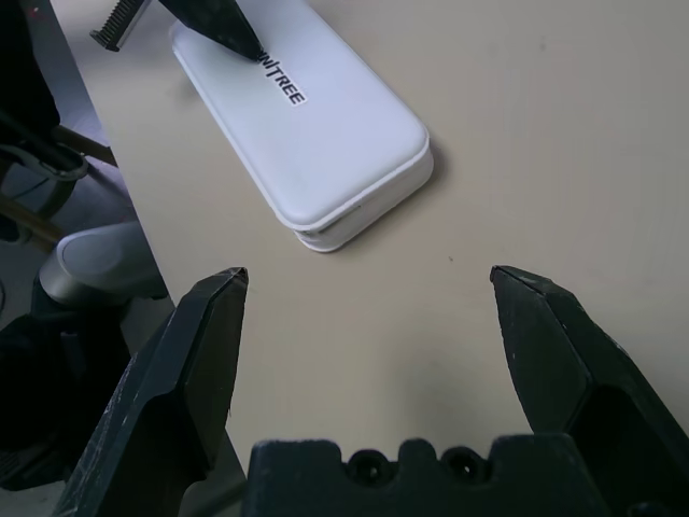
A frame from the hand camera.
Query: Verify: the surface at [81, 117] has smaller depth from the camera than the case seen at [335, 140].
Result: No
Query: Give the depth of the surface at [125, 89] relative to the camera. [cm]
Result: That's 32.9 centimetres.
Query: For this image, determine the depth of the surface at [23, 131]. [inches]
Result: Somewhere near 33.2 inches.
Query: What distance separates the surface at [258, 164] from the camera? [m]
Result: Roughly 0.229 metres from the viewpoint.
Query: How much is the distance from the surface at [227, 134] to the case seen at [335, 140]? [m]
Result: Just about 0.069 metres.
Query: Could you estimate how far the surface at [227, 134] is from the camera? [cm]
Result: The camera is 24.7 centimetres from the surface at [227, 134].
